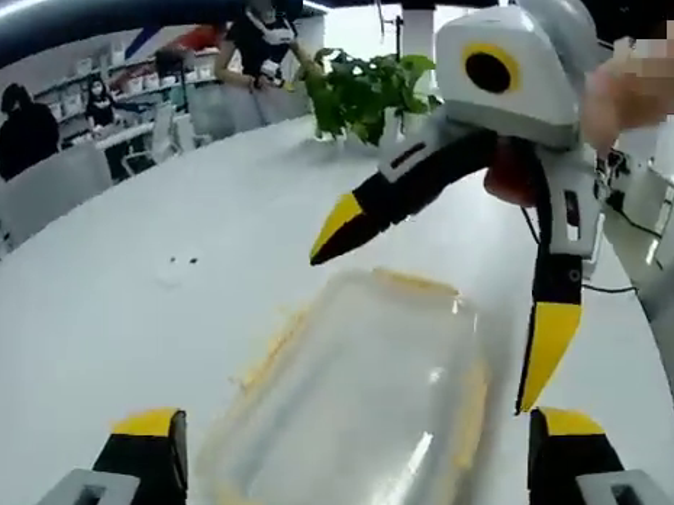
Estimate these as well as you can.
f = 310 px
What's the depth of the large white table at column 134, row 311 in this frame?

Around 28.4 centimetres.

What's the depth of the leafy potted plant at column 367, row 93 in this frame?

Around 62.6 centimetres.

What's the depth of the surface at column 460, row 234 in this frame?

Around 41.0 centimetres.

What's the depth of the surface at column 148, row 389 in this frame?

Around 20.4 centimetres.

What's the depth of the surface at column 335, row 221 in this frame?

Around 19.1 centimetres.

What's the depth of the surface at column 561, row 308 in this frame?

Around 10.1 centimetres.

